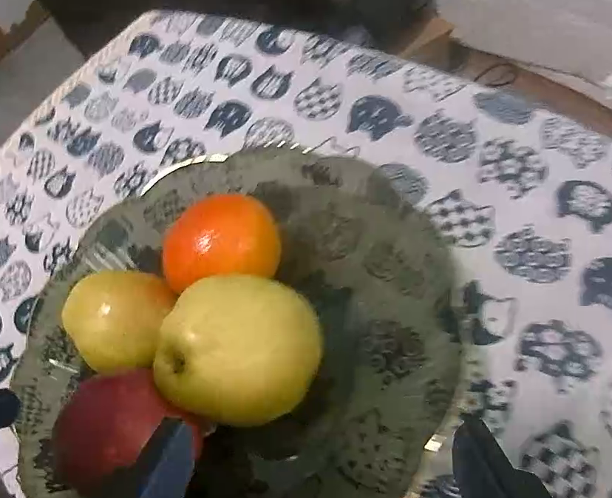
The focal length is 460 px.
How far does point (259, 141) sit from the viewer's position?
13.56 inches

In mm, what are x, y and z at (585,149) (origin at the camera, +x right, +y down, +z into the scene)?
(171, -67, 240)

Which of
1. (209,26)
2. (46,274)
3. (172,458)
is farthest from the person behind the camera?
(209,26)

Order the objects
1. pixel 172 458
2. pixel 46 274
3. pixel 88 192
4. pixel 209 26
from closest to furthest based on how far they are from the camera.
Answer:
1. pixel 172 458
2. pixel 46 274
3. pixel 88 192
4. pixel 209 26

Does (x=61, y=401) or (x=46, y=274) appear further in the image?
(x=46, y=274)

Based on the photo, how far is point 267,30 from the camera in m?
0.38

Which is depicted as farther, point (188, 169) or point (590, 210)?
point (188, 169)

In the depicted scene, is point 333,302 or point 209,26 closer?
point 333,302

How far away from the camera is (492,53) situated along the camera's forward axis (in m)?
0.81

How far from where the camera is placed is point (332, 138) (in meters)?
0.32

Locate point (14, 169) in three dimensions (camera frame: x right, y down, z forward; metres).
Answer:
(-0.313, -0.096, 0.417)

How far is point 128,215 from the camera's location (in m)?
0.29

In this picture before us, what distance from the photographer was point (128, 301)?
0.747 ft

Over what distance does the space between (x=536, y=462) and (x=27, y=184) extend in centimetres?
47.9

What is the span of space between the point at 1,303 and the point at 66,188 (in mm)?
121

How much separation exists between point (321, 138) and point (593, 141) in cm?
18.8

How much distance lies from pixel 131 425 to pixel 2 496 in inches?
21.10

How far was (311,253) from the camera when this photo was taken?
0.914ft

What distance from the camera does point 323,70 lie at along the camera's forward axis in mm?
343

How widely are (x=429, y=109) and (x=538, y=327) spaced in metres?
0.16

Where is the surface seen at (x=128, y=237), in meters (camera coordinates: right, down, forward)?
(-0.119, -0.010, 0.292)

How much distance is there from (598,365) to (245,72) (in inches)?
13.80

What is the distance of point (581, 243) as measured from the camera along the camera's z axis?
215 mm
